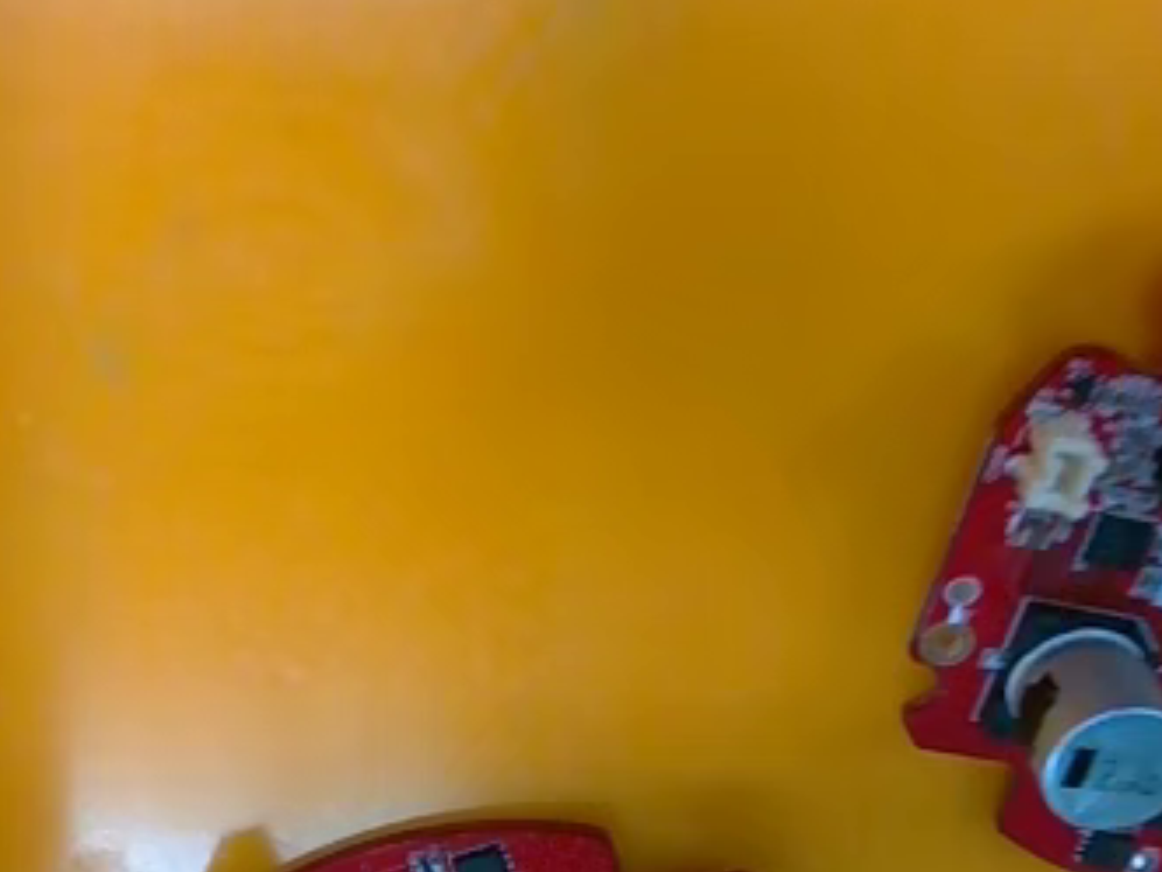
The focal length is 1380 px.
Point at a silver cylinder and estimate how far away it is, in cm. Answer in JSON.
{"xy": [1100, 733], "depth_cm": 13.6}
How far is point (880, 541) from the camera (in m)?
0.15
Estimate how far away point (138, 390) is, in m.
0.14
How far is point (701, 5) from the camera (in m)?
0.13
